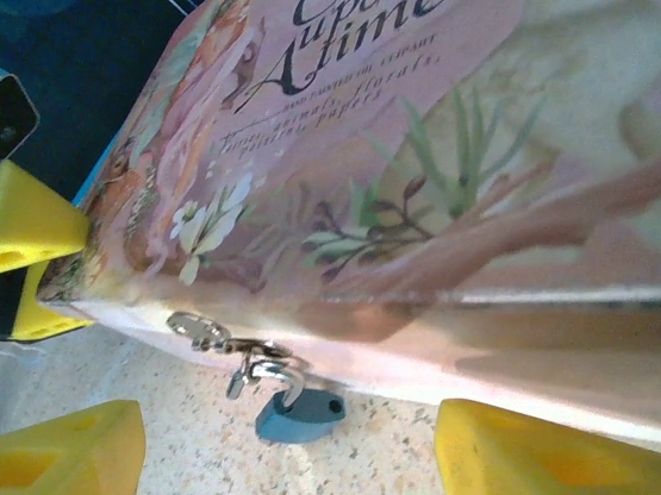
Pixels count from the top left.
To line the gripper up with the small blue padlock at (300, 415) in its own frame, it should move 0.5 centimeters to the right and 4.3 centimeters down.
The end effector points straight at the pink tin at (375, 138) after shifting 1.7 centimeters to the right and 5.1 centimeters up.
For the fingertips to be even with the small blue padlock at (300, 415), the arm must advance 4.4 centimeters.
